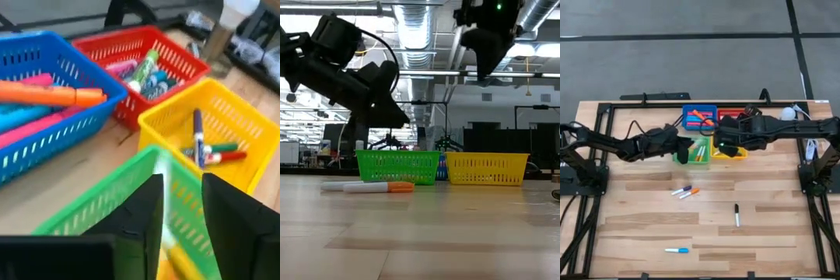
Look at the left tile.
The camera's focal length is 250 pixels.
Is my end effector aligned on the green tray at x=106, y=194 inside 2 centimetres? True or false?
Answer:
false
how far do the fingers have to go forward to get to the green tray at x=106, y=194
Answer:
around 52 millimetres
